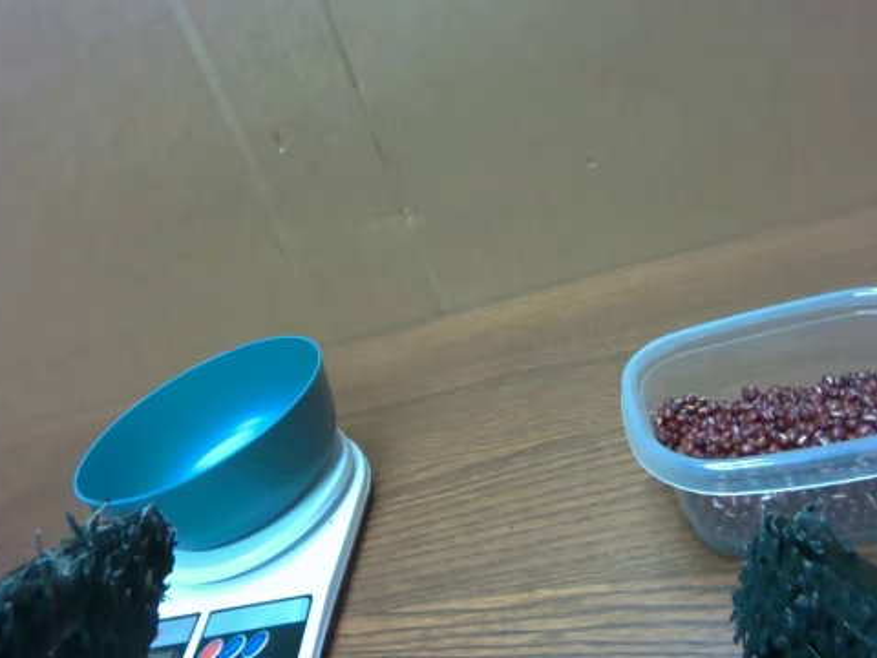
[request] Distance from the end of the fingers to the white scale @ column 253, row 596, please. Answer in meters.
[reply] About 0.296 meters.
[request] How far must I push the gripper forward so the fingertips line up with the blue bowl @ column 220, row 481, in meters?
[reply] About 0.186 meters.
[request] Which way is the blue bowl @ column 220, row 481 from the gripper, left or right?
[reply] Left.
